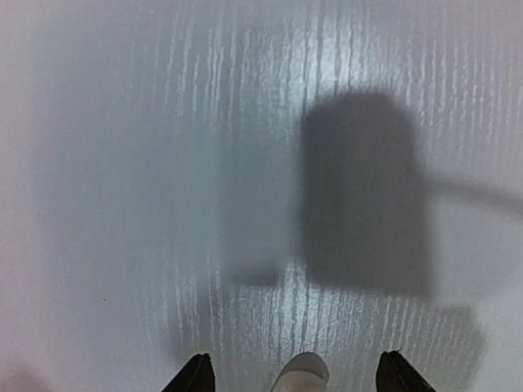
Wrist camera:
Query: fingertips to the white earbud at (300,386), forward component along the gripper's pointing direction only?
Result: 0.019 m.
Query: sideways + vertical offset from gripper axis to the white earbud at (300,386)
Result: Right: 0.003 m, then down: 0.037 m.
